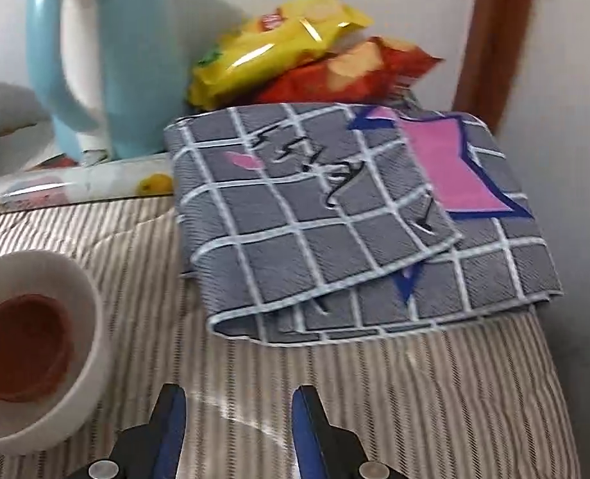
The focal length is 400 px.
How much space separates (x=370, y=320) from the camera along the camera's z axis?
0.812ft

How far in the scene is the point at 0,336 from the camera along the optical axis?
181 millimetres

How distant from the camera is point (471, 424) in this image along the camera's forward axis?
0.207 m

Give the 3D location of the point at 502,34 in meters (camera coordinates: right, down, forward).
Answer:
(0.268, -0.265, 0.403)

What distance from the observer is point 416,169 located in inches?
10.98

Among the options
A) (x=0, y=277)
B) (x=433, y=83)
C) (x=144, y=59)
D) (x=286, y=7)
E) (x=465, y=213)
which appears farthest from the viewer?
(x=433, y=83)

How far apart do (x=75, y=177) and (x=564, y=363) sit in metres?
0.533

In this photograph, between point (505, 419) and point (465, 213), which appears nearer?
point (505, 419)

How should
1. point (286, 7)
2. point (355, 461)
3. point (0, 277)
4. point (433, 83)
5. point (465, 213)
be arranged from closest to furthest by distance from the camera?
point (355, 461), point (0, 277), point (465, 213), point (286, 7), point (433, 83)

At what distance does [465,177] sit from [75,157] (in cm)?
34.5

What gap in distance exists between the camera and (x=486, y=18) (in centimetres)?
39.9

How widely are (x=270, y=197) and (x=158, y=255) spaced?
9.7 cm

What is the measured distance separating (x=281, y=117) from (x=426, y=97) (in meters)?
0.323

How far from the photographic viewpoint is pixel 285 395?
0.212 meters

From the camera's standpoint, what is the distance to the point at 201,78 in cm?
35.2

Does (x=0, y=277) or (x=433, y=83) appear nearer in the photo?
(x=0, y=277)

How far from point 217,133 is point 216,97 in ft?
0.355

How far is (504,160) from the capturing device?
0.297m

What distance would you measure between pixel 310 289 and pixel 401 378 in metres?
0.080

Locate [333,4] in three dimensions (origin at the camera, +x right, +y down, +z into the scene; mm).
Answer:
(44, -225, 329)

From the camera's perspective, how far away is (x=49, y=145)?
15.24 inches

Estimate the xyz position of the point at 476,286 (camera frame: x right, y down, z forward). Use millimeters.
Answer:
(126, 28, 252)

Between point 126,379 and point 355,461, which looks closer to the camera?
point 355,461
